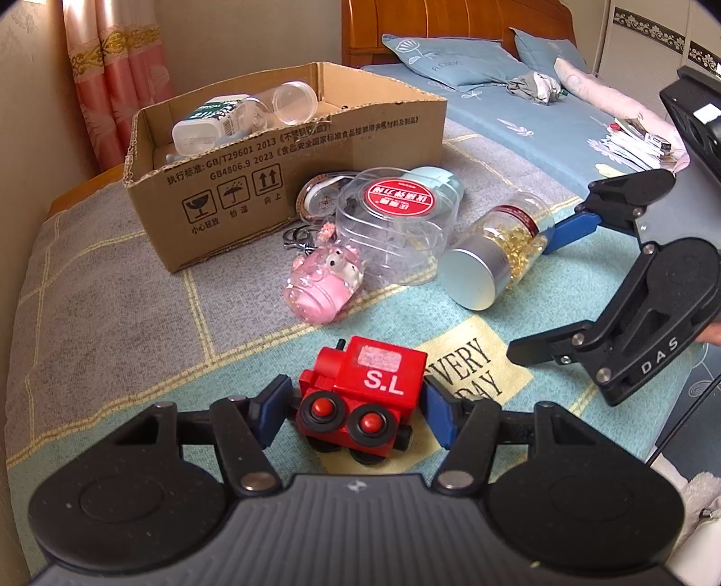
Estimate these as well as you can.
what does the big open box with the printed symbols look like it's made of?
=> it looks like it's made of brown cardboard.
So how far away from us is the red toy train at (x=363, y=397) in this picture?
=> Approx. 13.1 cm
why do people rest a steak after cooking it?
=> resting helps the meat hold onto its juices when you cut it.
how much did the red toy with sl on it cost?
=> can't tell from the photo
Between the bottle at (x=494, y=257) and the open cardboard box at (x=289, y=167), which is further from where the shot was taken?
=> The open cardboard box
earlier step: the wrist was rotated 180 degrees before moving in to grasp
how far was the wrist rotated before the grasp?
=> 180 degrees
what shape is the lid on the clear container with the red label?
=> round
